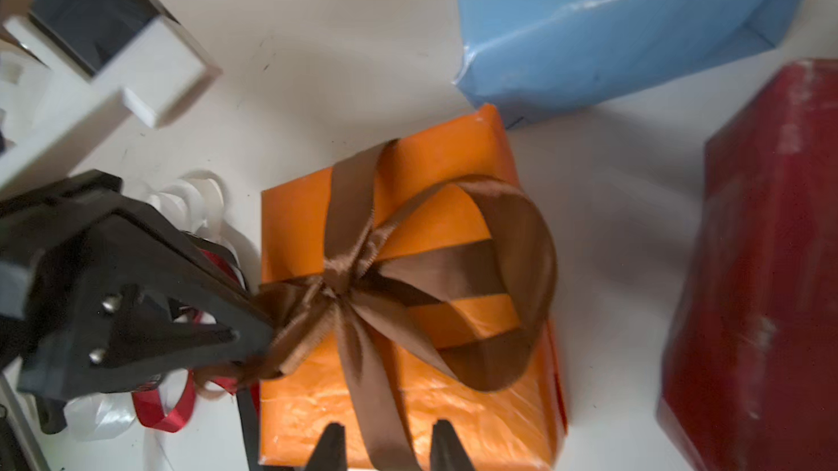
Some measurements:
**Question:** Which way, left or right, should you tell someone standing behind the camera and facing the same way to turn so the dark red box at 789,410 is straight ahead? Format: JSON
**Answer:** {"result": "right"}

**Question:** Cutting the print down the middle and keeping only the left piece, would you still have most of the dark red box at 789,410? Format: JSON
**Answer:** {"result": "no"}

